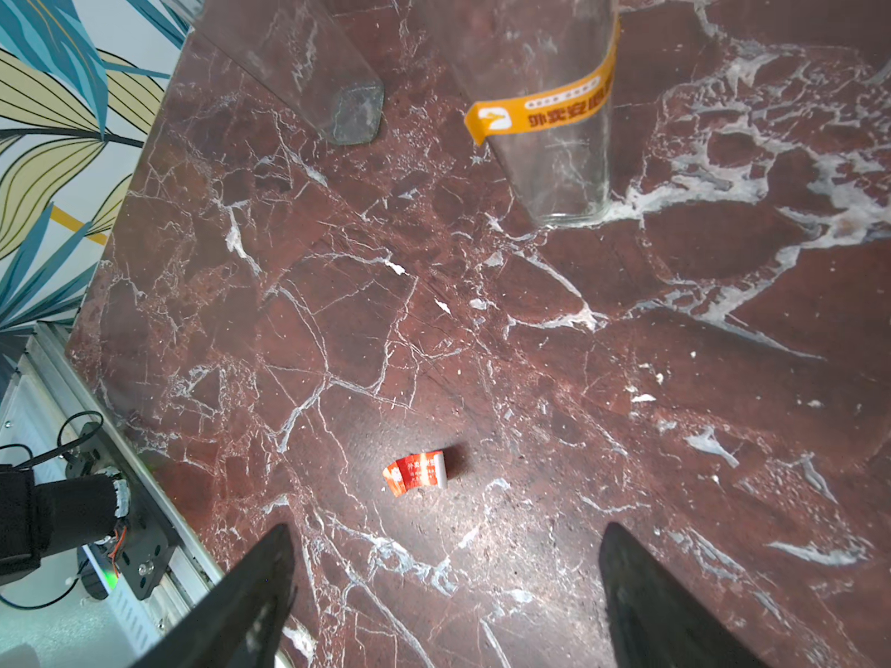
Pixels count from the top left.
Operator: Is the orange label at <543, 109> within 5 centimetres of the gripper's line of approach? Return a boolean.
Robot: false
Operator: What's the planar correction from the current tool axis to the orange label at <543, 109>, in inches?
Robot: Go 1.4 inches right and 3.7 inches up.
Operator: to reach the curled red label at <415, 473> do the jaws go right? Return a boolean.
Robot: false
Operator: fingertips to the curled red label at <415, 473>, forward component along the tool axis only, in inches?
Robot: 5.5 inches from the fingertips.
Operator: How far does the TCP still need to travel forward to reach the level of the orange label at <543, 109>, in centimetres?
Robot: 9.7 centimetres from the fingertips.
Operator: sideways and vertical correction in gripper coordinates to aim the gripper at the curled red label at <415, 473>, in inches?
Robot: It's 0.9 inches left and 4.9 inches down.
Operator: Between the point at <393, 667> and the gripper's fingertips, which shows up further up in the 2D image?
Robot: In the 2D image, the gripper's fingertips appear further up.
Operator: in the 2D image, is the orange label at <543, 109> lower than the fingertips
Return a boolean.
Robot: False.
